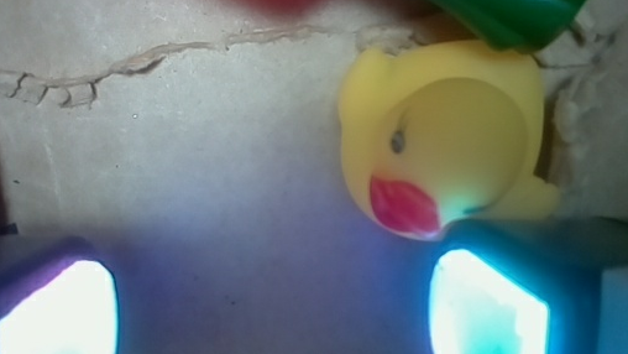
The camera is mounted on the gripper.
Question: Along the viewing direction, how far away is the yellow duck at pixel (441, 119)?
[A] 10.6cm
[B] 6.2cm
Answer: B

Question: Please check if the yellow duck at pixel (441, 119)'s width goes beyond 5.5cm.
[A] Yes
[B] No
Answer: B

